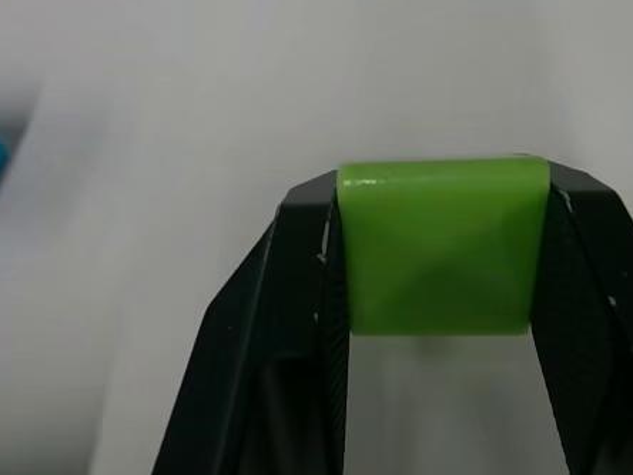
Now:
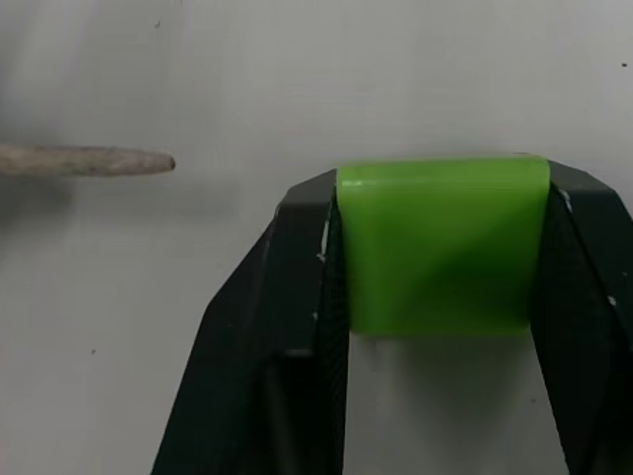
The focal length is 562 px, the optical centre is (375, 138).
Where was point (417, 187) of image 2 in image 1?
moved
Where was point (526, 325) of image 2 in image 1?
on the gripper
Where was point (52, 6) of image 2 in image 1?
out of view
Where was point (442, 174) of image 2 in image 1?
moved
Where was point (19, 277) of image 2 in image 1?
out of view
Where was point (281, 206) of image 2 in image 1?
on the gripper
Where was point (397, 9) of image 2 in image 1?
out of view
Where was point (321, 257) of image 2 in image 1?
on the gripper
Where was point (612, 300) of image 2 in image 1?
on the gripper
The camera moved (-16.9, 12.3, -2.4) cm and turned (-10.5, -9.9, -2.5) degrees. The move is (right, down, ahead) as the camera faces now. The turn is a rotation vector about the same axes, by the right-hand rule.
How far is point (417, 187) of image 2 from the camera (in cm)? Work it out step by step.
In image 1: it moved, so can't triangulate
Estimated depth ≈ 7.7 cm
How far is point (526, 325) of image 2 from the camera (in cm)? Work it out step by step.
In image 1: it moves with the camera, so can't triangulate
Estimated depth ≈ 8.4 cm
